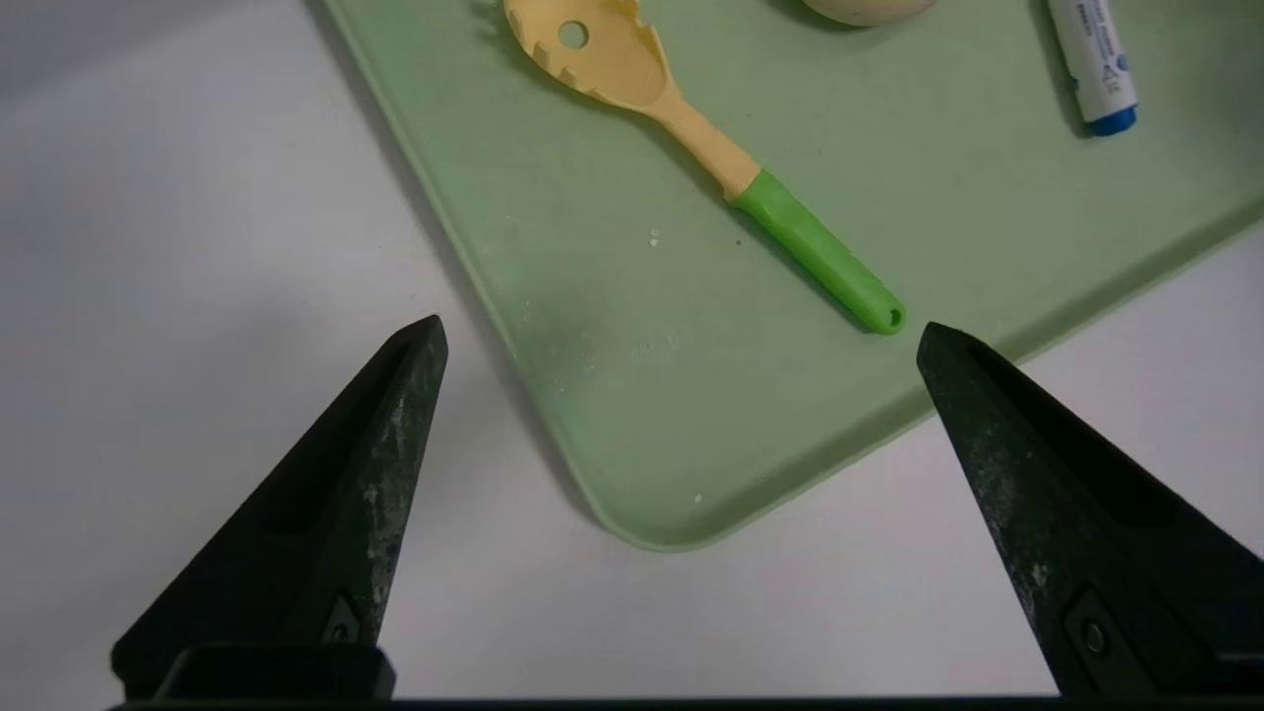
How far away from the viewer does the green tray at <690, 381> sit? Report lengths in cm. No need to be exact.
22 cm.

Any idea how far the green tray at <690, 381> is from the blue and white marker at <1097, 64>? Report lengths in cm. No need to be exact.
19 cm.

